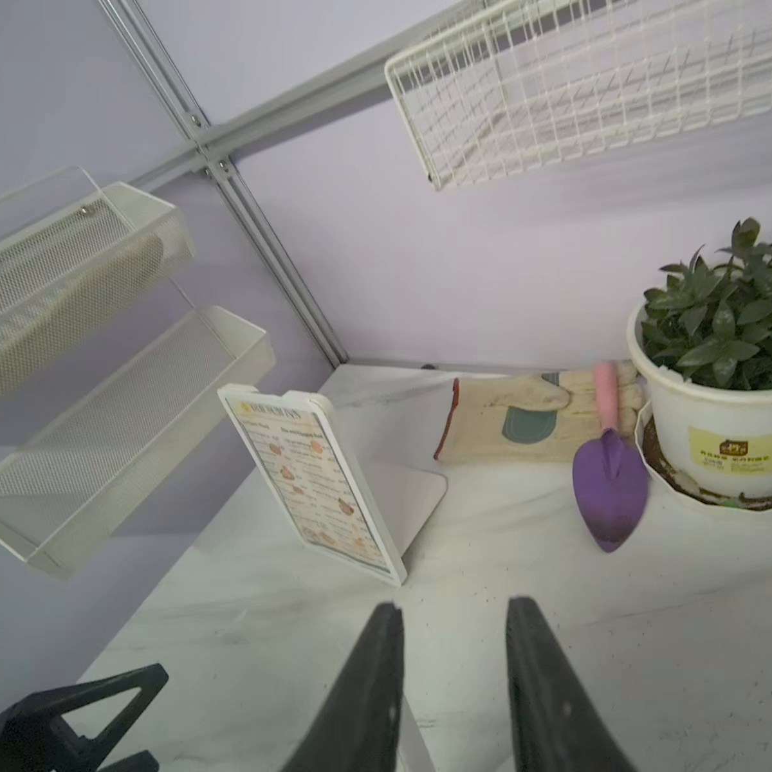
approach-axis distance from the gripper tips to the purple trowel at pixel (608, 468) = 11.2 in.
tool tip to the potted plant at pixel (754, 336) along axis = 8.0 in.
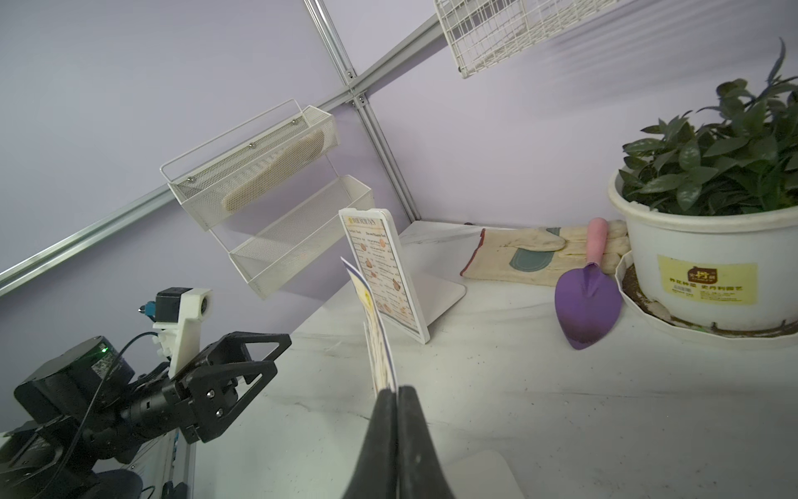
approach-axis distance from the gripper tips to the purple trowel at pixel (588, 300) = 8.9 in.
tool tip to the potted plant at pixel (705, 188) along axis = 6.3 in.
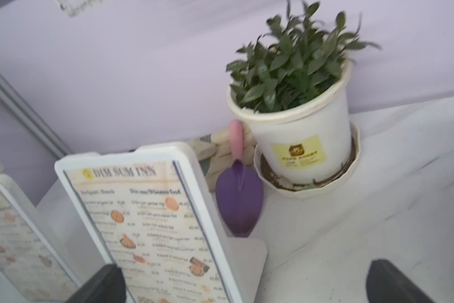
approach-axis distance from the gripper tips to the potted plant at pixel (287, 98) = 9.0 in.
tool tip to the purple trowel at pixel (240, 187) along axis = 10.5 in.
